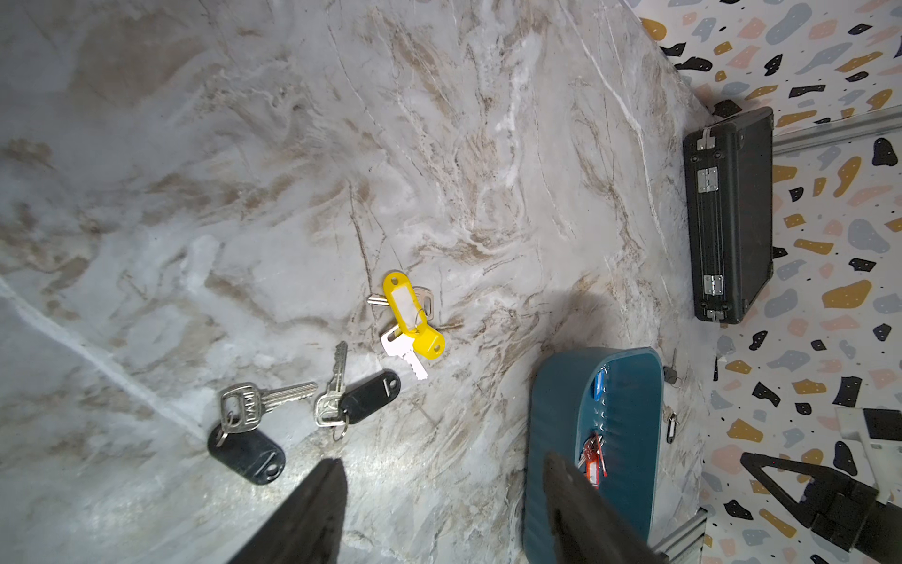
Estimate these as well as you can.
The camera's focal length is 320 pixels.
toward the silver key near (245, 402), the camera-relative depth direction for the black case near (728, 153): closer
Moving the black-tagged key near (249, 451) over to the black case near (728, 153) requires a horizontal shift in the frame to the right.
camera-frame move from the black-tagged key near (249, 451) to the silver key near (245, 402): 0.1 cm to the left, 2.8 cm up and 0.2 cm back
The way the black case near (728, 153) must go, vertically in the frame, to land at the black-tagged key near (249, 451) is down.
